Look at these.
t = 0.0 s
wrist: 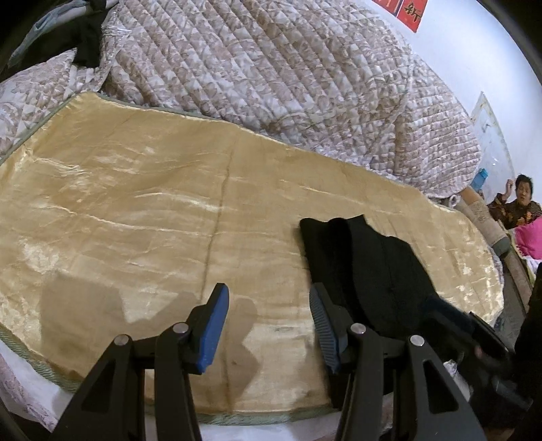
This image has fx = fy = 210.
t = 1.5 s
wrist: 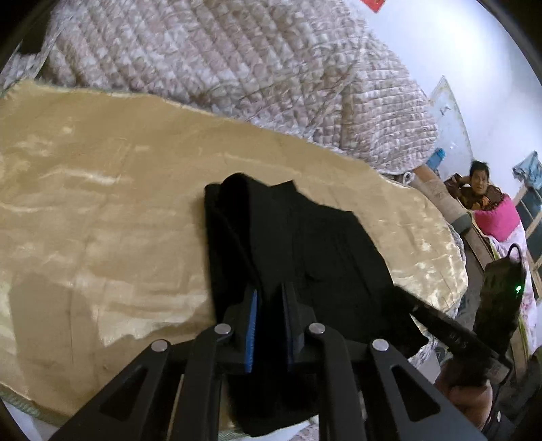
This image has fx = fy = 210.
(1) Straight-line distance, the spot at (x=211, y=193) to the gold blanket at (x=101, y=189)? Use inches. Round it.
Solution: It comes to 4 in.
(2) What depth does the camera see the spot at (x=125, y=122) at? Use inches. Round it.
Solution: About 9 in from the camera.
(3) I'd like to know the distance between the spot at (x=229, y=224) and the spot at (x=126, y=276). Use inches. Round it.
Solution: Around 3 in, point to point.
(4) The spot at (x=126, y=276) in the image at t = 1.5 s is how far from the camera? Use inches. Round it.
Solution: 4 in from the camera.
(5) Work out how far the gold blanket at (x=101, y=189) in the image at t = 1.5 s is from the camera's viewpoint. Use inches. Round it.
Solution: Around 6 in.
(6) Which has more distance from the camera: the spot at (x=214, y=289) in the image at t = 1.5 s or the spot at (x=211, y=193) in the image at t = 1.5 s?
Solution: Farther: the spot at (x=211, y=193) in the image at t = 1.5 s
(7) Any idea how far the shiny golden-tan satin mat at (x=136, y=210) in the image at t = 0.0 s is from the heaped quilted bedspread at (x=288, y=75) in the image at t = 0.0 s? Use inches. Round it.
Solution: The distance is about 18 in.
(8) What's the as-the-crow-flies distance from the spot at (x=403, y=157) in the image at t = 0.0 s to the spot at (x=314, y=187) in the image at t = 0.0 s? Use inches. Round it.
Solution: Looks like 18 in.
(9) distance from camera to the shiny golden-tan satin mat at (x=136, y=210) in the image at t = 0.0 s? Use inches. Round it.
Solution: Roughly 7 in from the viewpoint.
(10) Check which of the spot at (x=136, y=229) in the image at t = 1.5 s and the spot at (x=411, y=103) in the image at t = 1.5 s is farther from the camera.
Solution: The spot at (x=411, y=103) in the image at t = 1.5 s, I'd say.
